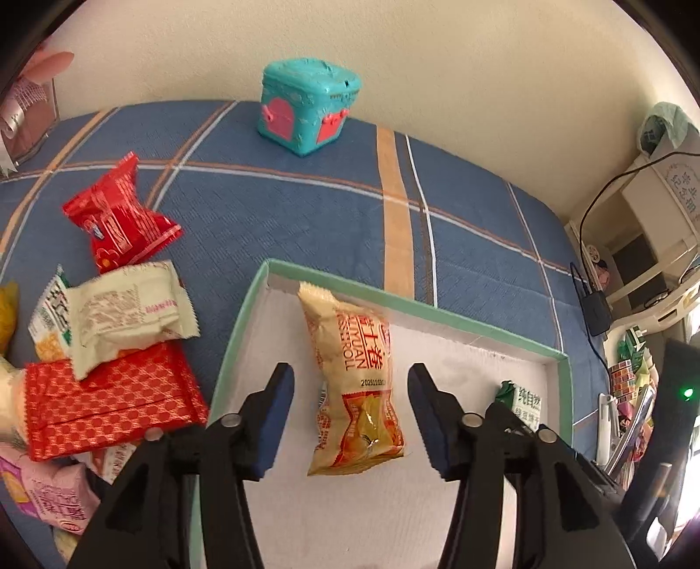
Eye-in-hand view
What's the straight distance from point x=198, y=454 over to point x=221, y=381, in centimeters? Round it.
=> That's roughly 5 centimeters.
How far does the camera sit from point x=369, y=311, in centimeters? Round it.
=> About 16 centimeters.
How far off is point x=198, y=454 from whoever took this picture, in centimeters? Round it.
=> Close to 6 centimeters.
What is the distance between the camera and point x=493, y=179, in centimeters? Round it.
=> Depth: 36 centimeters.
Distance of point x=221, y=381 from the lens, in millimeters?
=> It's 113 millimeters away.
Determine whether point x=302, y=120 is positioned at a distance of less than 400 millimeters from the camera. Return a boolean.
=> True
